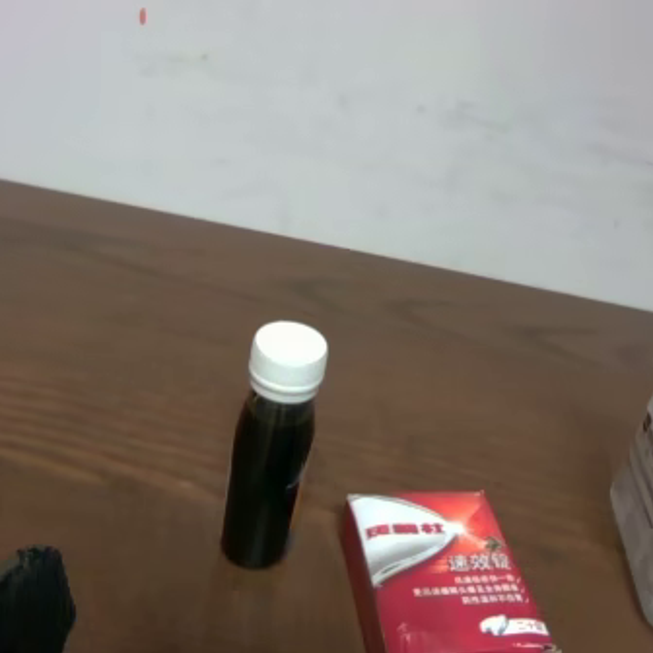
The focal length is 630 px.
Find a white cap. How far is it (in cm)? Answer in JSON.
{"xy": [292, 348], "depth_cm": 23.8}
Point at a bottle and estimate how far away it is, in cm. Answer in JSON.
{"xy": [274, 436], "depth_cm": 25.0}
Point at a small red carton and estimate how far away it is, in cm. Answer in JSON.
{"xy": [455, 632], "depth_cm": 24.4}
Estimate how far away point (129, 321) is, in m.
0.433
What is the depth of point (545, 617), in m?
0.305
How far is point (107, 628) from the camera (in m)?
0.255
